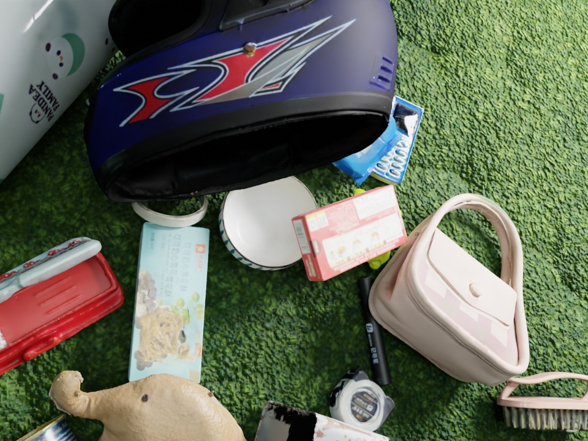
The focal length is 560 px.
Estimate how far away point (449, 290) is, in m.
0.665
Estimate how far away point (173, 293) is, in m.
0.593
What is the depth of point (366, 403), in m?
0.644
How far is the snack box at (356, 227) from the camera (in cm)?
65.5
